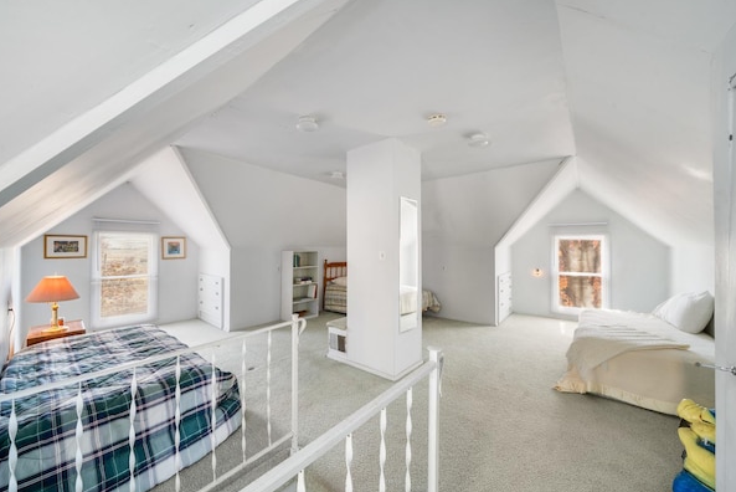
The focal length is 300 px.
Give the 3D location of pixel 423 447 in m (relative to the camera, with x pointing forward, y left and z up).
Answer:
(2.00, -0.37, -1.35)

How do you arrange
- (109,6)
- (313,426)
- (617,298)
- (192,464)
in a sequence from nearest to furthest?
(109,6), (192,464), (313,426), (617,298)

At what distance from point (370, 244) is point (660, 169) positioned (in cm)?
240

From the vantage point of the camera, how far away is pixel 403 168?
308 cm

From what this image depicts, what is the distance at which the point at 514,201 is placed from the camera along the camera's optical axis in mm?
4191

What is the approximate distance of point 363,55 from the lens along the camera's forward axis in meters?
1.67

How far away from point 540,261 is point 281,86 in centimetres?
549

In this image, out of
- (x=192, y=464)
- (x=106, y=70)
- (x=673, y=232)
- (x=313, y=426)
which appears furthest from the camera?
(x=673, y=232)

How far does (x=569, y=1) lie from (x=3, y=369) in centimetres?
406

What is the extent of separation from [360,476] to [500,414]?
4.29 feet

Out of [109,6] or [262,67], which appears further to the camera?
[262,67]

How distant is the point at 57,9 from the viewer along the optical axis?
49 cm

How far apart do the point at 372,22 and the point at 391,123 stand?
117cm

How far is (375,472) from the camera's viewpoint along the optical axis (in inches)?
68.9

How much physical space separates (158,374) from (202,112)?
1.64m

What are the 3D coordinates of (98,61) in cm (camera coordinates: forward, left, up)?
(61, 57, 39)

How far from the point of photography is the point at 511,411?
8.10 ft

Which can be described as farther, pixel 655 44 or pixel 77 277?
pixel 77 277

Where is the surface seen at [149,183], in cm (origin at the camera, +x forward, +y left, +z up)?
(412, 308, 88)

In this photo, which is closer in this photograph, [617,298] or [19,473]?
[19,473]

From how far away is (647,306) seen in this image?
4.95m

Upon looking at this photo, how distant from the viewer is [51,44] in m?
0.53

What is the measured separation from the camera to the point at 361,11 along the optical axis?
1.35m
